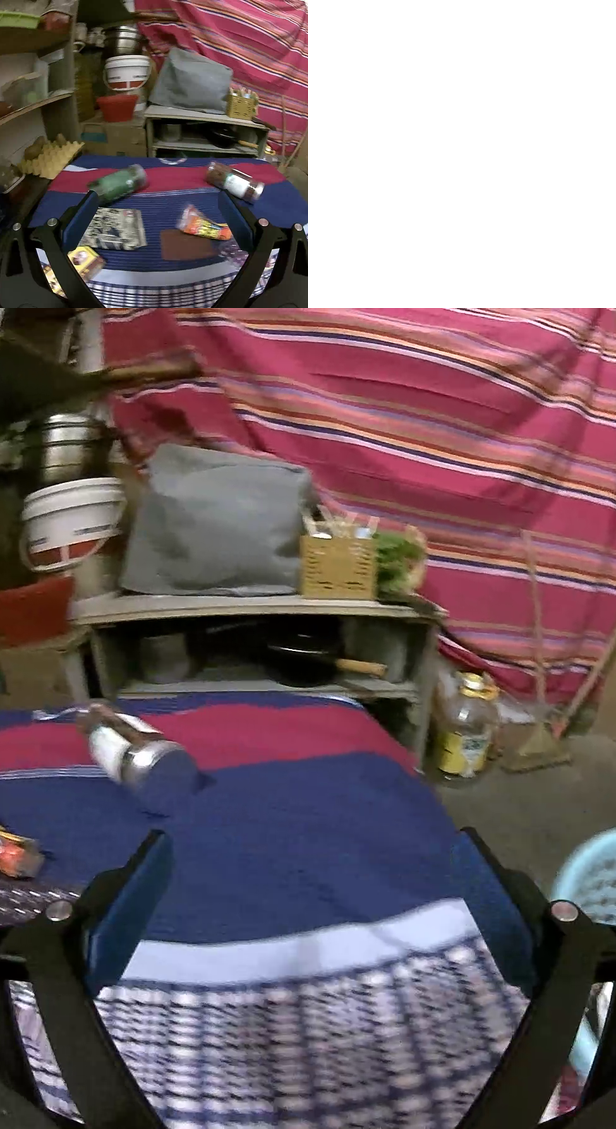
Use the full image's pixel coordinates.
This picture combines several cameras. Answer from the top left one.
measured distance the egg tray at <50, 159> to the yellow box at <86, 260>: 556 mm.
the egg tray at <50, 159> camera range: 553 mm.
distance camera to the yellow box at <86, 260>: 163 mm.
the black-and-white packet at <115, 228> distance from the brown flat square at <186, 242>: 124 mm.
camera depth of the yellow caddy at <241, 105>: 697 mm.
depth at the black-and-white packet at <115, 228>: 228 mm.
